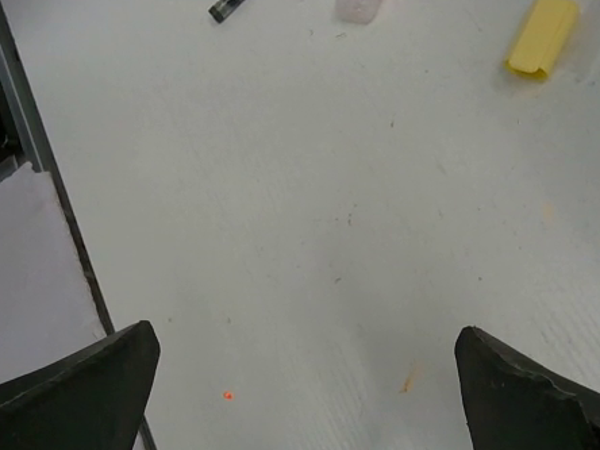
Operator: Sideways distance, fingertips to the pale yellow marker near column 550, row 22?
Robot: right: 113 millimetres
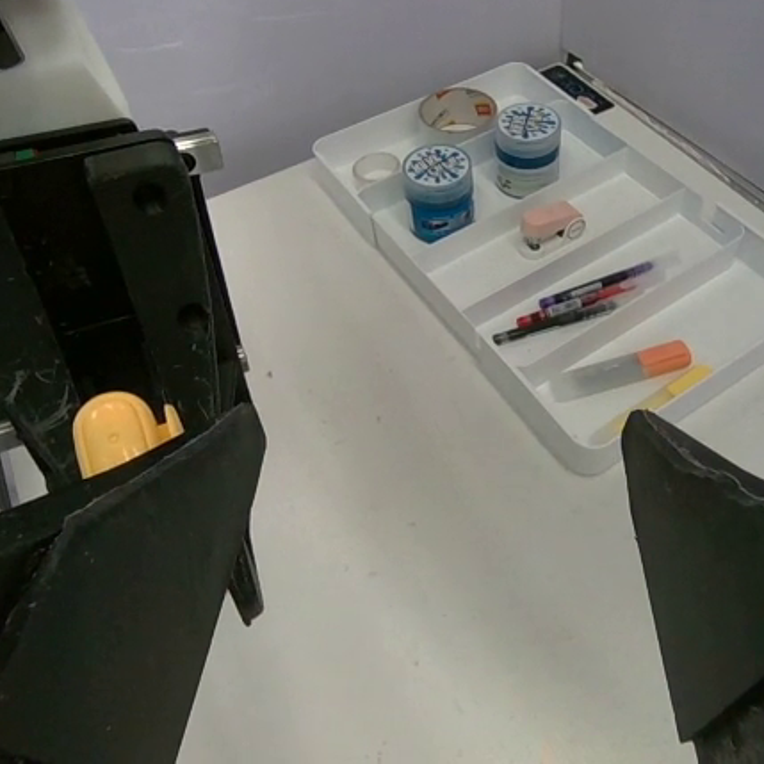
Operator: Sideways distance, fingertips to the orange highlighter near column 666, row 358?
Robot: right: 162 millimetres
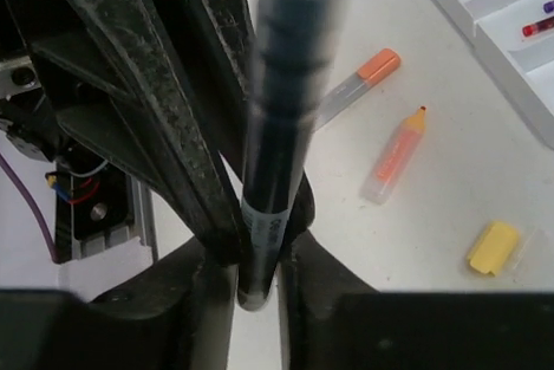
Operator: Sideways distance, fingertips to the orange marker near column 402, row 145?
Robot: right: 116 millimetres
